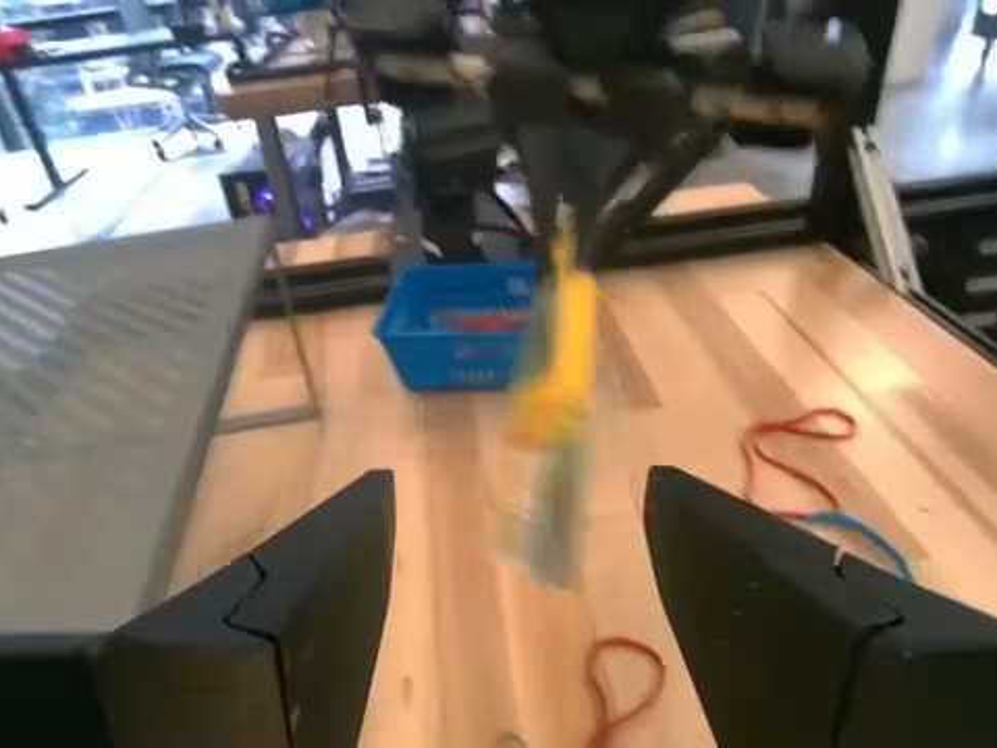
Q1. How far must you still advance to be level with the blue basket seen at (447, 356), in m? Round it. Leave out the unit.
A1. 0.37

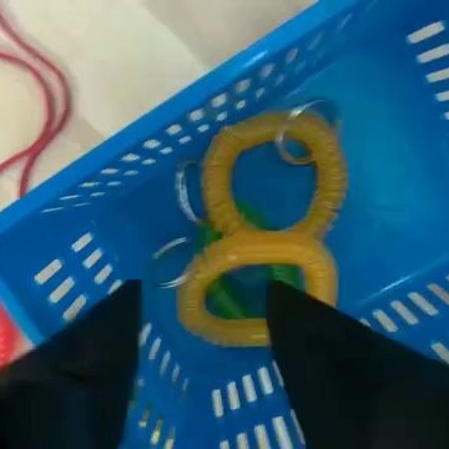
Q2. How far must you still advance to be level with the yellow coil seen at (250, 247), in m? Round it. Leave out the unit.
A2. 0.02

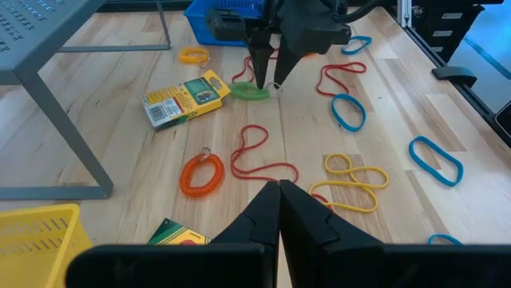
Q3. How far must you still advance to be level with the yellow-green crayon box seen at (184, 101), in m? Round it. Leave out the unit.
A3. 0.26

